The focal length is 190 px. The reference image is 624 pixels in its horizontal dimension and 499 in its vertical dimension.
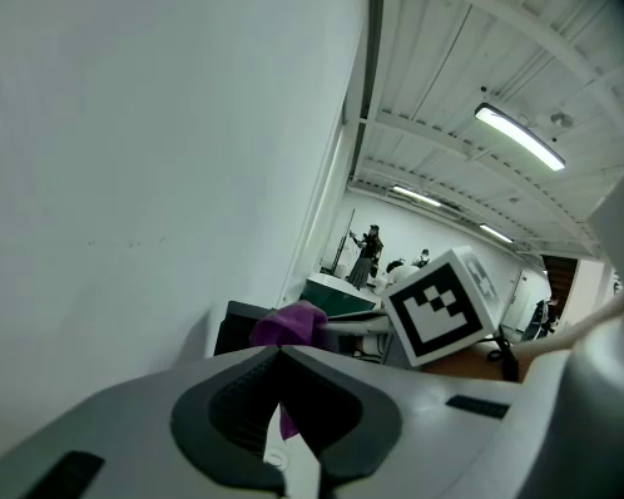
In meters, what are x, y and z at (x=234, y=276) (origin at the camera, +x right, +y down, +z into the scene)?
(-0.139, 0.049, 0.321)

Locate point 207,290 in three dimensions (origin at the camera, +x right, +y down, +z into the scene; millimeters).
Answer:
(-150, 60, 243)

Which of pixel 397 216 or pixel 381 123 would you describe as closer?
pixel 381 123

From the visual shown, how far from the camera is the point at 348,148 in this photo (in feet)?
8.354

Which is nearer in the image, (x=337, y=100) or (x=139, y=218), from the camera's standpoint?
(x=139, y=218)

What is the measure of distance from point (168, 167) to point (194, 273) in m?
0.133

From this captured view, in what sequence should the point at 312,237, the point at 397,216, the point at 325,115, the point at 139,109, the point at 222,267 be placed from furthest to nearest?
1. the point at 397,216
2. the point at 312,237
3. the point at 325,115
4. the point at 222,267
5. the point at 139,109

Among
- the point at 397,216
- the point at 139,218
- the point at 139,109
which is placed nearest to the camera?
the point at 139,109

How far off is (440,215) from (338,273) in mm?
3116

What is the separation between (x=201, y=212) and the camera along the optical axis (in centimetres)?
18.8

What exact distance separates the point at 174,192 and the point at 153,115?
0.070 metres

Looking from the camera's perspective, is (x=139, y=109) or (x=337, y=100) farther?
(x=337, y=100)

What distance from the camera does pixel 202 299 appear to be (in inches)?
9.29

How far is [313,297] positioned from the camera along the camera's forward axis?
6.113 ft

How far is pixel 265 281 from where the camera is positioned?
1.686ft

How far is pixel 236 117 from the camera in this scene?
7.44 inches

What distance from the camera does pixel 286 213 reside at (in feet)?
1.677

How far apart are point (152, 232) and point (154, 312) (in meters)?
0.090

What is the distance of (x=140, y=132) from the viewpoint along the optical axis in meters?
0.090

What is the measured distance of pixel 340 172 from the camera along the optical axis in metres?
2.573

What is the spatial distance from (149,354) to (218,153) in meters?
0.247

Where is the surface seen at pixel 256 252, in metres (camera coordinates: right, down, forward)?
(-0.119, 0.006, 0.391)

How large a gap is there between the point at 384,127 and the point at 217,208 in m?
3.108
